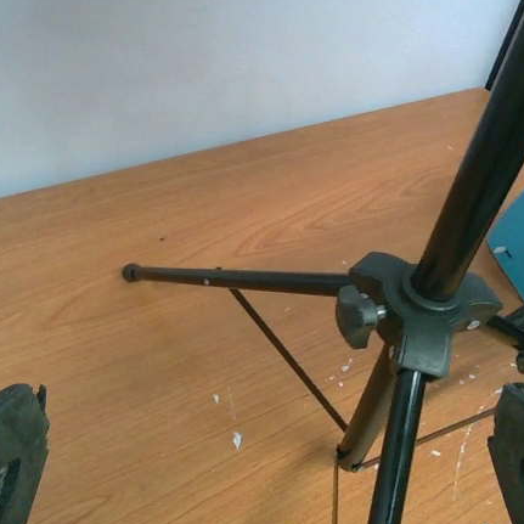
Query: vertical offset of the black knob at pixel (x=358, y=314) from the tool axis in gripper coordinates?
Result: 53 mm down
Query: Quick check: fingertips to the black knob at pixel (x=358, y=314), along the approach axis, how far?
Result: 116 mm
